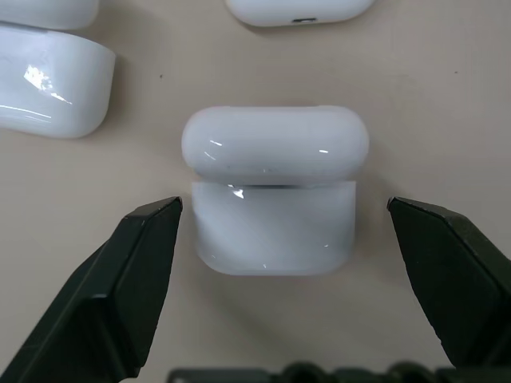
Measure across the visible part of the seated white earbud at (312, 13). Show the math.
Real size ≈ 3.9 cm
Opposite edges: (232, 13), (362, 13)
Apparent size = 362 - 232 = 130 px
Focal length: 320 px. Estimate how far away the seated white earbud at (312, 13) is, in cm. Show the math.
Depth = focal length · real size / apparent size = 320 · 3.9 / 130 = 9.6 cm
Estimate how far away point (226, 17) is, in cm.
10.2
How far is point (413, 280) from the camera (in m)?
0.083
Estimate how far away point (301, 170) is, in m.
0.080
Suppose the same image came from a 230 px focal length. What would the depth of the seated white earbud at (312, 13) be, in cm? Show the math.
Depth = focal length · real size / apparent size = 230 · 3.9 / 130 = 6.9 cm
